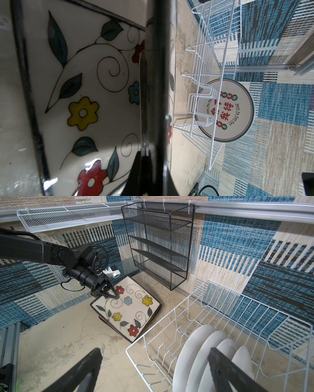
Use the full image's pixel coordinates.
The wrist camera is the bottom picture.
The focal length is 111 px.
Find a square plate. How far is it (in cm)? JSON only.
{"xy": [130, 311], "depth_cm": 47.8}
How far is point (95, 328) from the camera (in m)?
0.501
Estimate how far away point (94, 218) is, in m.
0.523
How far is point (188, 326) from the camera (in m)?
0.484
